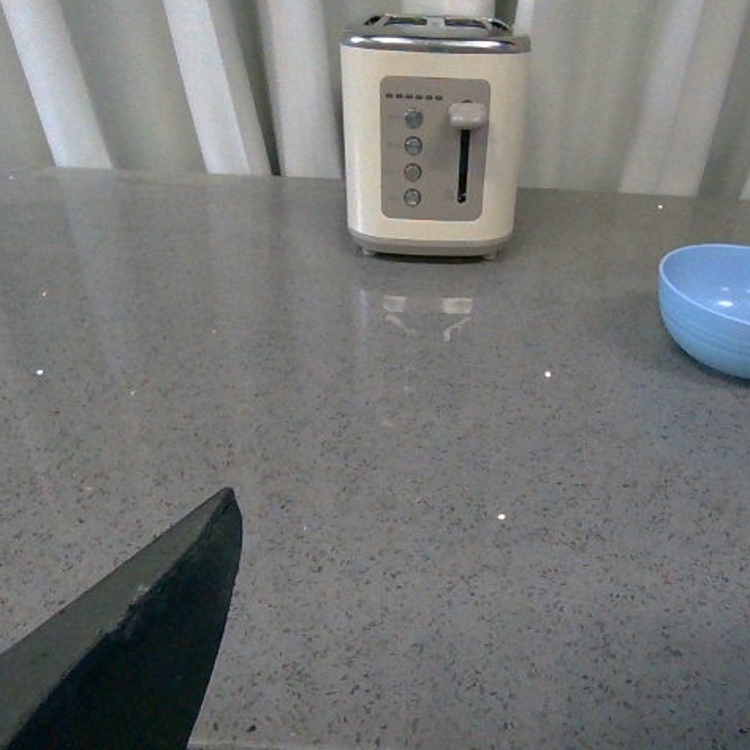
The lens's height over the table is 8.5 inches.
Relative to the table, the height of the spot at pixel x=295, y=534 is 0.0 inches.
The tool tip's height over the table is 5.7 inches.
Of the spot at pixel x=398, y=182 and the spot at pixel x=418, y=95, the spot at pixel x=418, y=95 is higher.
